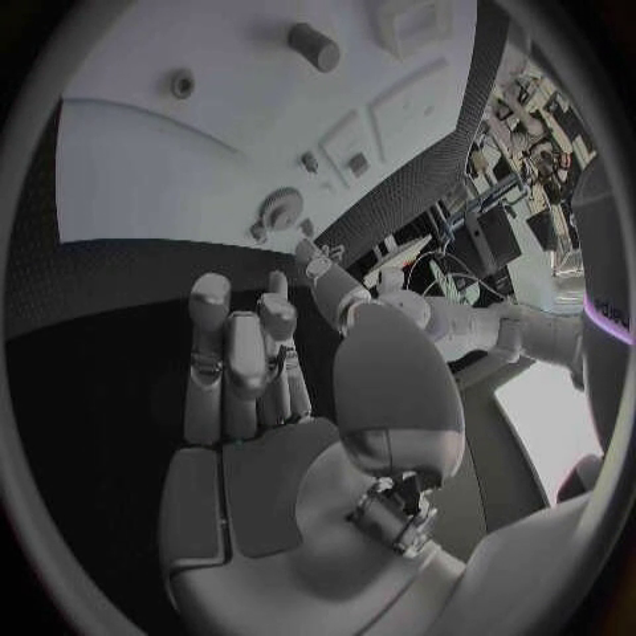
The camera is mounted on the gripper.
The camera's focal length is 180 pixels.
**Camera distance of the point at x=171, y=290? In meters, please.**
Depth: 0.222 m.

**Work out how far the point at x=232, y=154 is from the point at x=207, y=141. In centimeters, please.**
Estimated: 2.7 cm.

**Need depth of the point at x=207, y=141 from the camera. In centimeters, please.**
The camera is 9.8 cm from the point at x=207, y=141.

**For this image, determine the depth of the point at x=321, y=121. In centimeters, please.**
Looks like 13.1 cm.

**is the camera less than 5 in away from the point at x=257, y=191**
no

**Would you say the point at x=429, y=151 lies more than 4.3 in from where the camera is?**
yes

